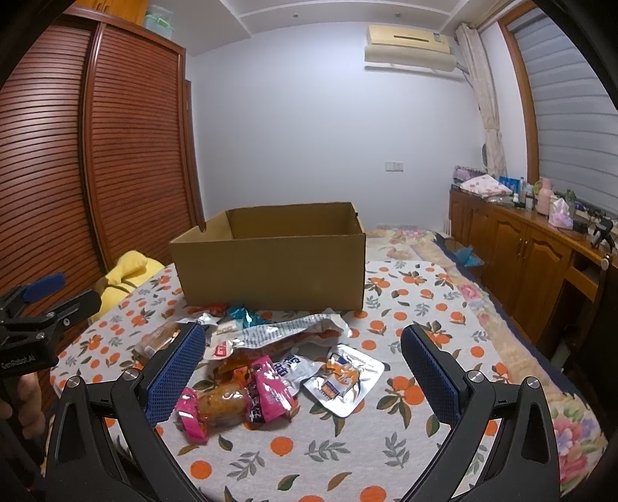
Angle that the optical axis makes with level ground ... 22 deg
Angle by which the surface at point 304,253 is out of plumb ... 1 deg
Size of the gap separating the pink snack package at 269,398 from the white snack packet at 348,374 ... 22 millimeters
